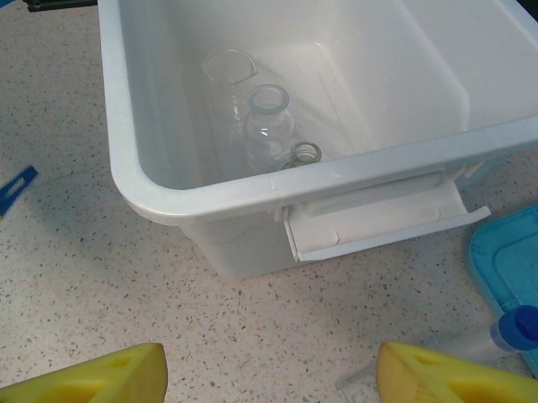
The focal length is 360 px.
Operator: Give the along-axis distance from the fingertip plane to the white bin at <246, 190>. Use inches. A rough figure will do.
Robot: 3 in
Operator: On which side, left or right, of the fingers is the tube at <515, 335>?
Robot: Right
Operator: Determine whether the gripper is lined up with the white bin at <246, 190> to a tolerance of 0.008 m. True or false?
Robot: False
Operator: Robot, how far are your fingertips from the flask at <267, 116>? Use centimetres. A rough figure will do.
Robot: 25 cm
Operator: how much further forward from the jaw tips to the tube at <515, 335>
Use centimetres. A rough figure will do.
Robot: 4 cm
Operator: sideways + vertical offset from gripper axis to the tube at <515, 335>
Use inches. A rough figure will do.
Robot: Right: 4 in, down: 1 in
